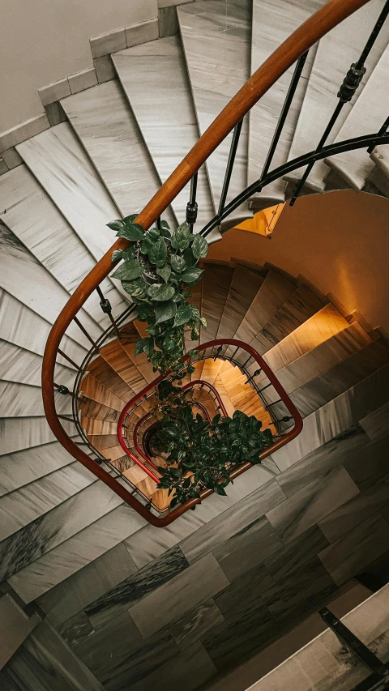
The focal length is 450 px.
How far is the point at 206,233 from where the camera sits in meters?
3.01

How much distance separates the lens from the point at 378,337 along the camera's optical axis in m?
5.19

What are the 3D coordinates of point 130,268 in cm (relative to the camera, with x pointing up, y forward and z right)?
(38, 223, -31)

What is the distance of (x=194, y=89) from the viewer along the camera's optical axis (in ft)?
10.8

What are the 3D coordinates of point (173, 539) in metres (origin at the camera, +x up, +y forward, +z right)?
(-1.88, 4.39, -0.20)

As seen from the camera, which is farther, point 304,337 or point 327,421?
point 304,337

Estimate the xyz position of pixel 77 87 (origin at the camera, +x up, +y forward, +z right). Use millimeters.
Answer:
(1993, 3502, -906)

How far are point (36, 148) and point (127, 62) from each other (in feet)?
3.15

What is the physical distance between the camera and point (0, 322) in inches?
141

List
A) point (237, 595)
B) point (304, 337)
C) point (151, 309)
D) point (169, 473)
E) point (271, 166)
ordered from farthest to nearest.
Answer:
1. point (304, 337)
2. point (237, 595)
3. point (169, 473)
4. point (271, 166)
5. point (151, 309)

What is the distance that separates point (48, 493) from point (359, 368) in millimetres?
3373

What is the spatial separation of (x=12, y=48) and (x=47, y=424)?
2.86 metres

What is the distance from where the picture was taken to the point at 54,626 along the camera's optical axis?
4.29 metres

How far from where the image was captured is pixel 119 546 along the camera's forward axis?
4422 mm

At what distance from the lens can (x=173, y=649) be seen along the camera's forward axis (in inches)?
167

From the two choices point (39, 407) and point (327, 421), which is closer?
point (39, 407)

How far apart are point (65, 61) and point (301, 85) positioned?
5.67ft

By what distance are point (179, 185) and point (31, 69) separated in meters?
1.88

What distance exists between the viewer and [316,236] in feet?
17.6

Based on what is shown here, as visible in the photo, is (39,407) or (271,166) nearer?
(271,166)

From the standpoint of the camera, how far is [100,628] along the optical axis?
4.30 metres

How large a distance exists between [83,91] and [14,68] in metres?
0.52

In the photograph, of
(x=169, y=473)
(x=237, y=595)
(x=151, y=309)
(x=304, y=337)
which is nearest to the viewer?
(x=151, y=309)
